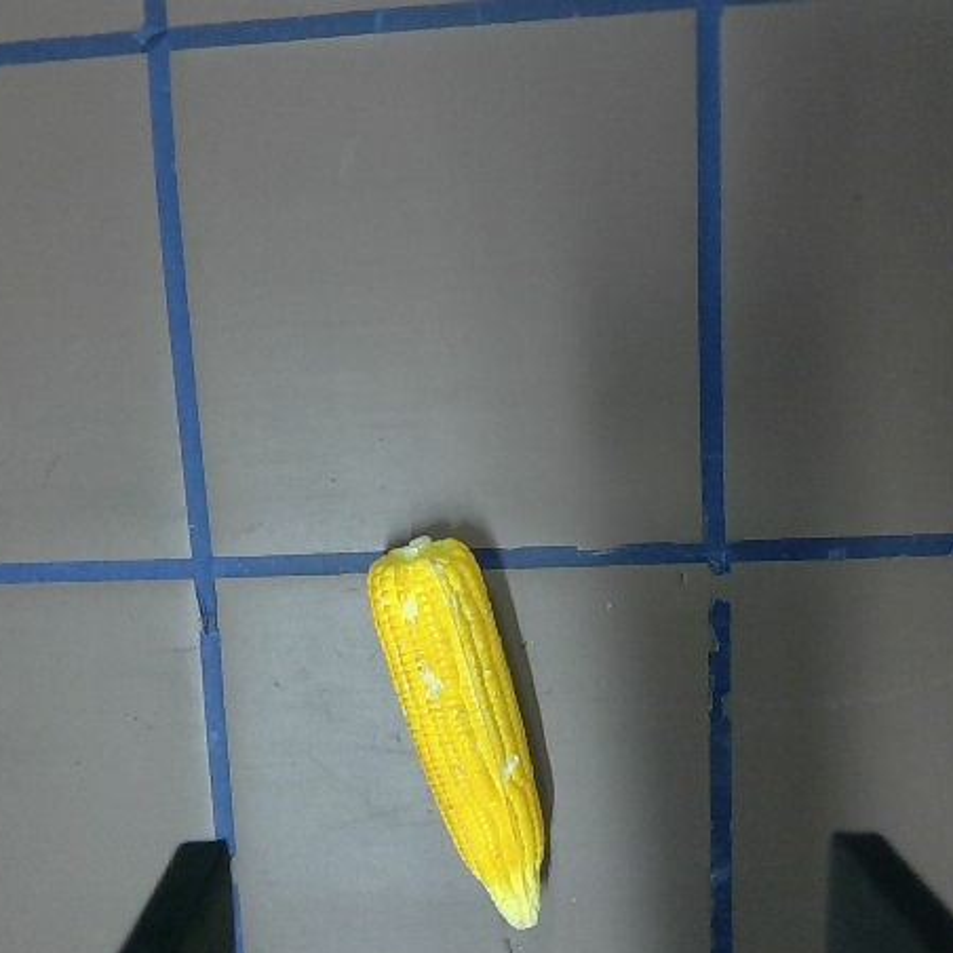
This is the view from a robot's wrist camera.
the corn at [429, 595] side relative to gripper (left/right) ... Left
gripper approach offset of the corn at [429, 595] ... 24.1 centimeters
